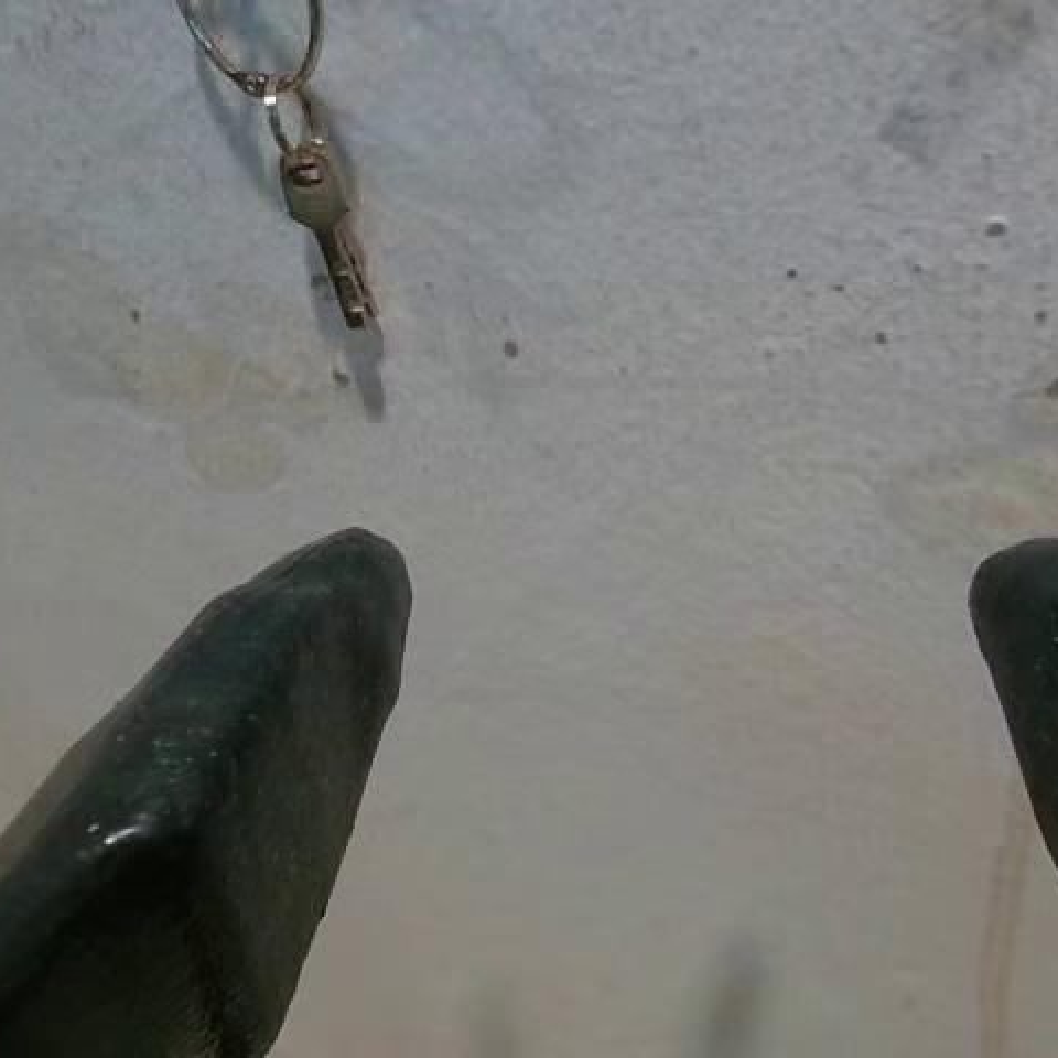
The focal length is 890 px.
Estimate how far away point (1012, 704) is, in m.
0.094
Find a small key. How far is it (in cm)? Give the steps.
Pixel: (314, 188)
Edges: (300, 144), (356, 327)
Apparent span = sqrt((356 - 300)^2 + (327 - 144)^2) = 191 px
True span ≈ 4.1 cm
Depth = focal length * true span / apparent span = 890 * 4.1 / 191 = 19.1 cm
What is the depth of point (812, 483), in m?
0.192
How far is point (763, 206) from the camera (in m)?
0.165
